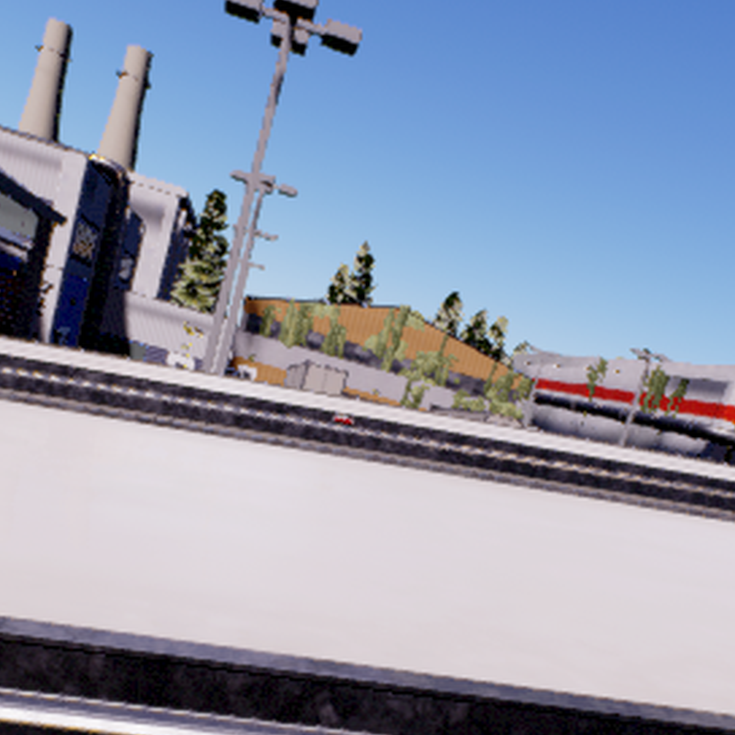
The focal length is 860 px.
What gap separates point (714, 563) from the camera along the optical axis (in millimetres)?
2697

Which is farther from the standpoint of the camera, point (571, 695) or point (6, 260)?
point (6, 260)

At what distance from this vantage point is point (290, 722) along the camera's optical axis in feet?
3.59

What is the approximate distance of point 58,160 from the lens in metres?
39.5

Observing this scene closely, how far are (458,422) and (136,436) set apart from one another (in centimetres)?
524

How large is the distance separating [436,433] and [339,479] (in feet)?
10.8

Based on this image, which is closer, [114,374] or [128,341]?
[114,374]

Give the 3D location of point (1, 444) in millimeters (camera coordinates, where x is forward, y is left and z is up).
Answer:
(2448, 1064, -234)

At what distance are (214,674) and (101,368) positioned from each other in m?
5.68

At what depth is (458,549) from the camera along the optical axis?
2.15 meters

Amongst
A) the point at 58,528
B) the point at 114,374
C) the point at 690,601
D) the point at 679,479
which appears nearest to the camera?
the point at 58,528

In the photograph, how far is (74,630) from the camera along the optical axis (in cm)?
104

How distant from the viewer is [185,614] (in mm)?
1252

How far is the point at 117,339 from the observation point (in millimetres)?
47879

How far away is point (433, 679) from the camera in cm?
111

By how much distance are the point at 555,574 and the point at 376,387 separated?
68.7 meters

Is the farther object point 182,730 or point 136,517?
point 136,517

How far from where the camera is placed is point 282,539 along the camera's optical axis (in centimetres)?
190

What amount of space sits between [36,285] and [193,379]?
987 centimetres

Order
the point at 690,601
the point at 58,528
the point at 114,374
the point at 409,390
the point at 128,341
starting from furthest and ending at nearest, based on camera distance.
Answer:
the point at 409,390 > the point at 128,341 > the point at 114,374 > the point at 690,601 > the point at 58,528

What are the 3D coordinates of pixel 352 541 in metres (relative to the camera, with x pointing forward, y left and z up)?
(2.01, 0.04, -0.42)

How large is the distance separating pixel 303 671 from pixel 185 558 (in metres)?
0.60

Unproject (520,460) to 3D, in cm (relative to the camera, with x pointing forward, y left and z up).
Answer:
(628, -109, -72)
